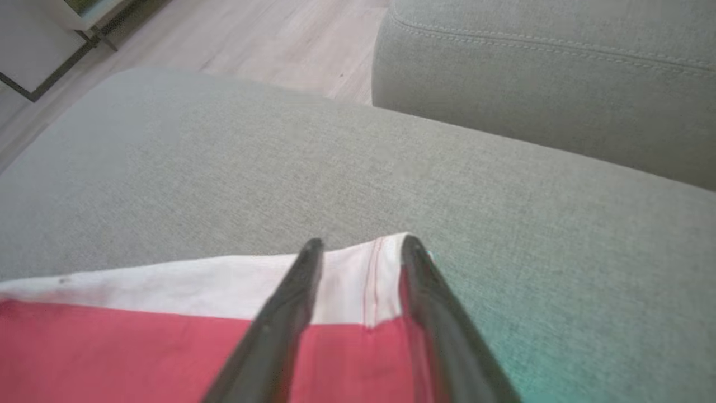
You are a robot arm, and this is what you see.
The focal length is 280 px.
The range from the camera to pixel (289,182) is 17.5 centimetres.
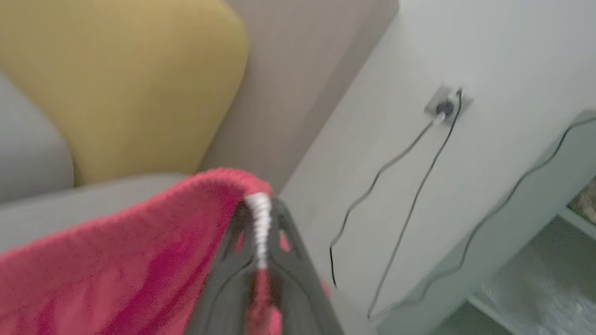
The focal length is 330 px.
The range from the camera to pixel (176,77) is 60.7 centimetres.
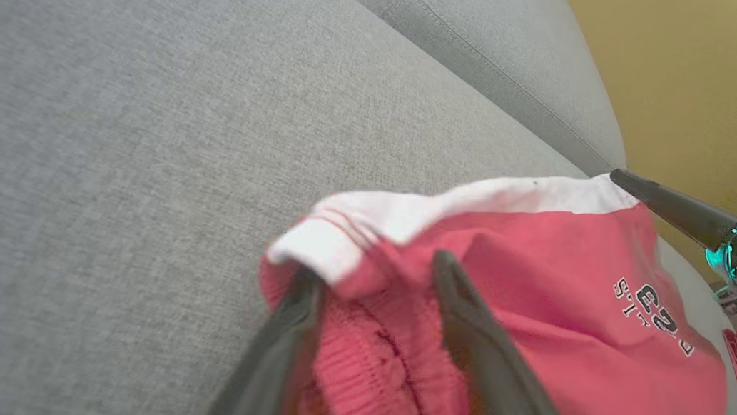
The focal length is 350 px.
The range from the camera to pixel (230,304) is 10.4 centimetres.
